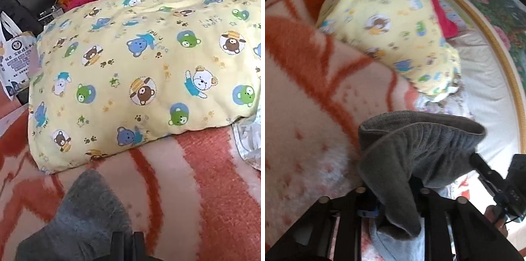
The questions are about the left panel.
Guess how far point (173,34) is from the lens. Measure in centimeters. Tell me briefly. About 26.6 cm.
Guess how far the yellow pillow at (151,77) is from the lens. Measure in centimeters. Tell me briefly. About 26.2 cm.
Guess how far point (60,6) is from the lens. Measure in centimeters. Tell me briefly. About 192.5 cm.
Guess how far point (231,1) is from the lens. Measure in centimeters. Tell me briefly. About 28.1 cm.
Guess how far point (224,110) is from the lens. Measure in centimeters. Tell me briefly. About 25.1 cm.
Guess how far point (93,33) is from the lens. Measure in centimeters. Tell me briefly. About 32.0 cm.
